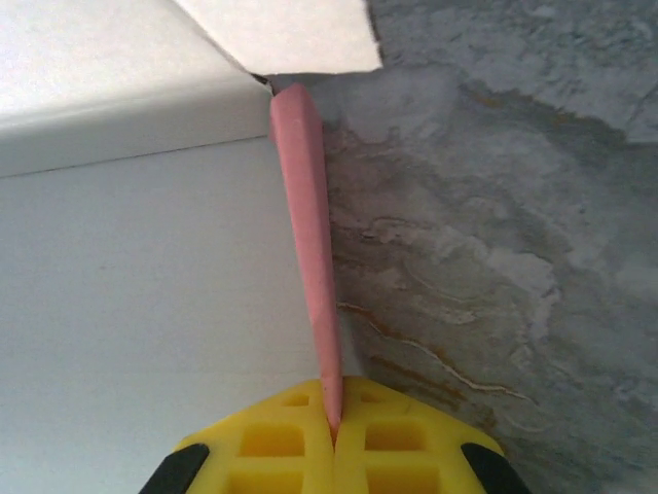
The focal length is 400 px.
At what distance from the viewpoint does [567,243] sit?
0.244 ft

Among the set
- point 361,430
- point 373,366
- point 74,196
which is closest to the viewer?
point 361,430

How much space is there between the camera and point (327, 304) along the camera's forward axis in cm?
7.5

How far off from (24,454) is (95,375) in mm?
47

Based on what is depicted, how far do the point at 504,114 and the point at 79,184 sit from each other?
0.419 feet

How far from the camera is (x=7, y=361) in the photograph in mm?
149

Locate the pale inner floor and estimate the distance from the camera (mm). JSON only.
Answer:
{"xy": [134, 309], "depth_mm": 128}

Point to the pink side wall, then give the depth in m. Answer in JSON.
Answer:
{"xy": [305, 216], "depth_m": 0.072}

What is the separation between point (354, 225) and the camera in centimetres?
9.5

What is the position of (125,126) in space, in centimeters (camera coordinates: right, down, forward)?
(-5.7, -3.4, 11.1)

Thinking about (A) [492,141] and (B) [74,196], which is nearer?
(A) [492,141]

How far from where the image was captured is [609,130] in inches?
2.71

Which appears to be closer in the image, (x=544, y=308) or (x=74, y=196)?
(x=544, y=308)

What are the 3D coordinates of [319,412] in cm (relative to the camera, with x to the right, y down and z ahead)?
(-0.2, 3.0, 7.4)

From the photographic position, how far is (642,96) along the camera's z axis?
0.217ft

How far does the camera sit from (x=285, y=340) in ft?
0.357

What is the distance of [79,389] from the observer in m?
0.139

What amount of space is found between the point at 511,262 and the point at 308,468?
5.3 centimetres

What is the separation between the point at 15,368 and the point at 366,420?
0.479 feet
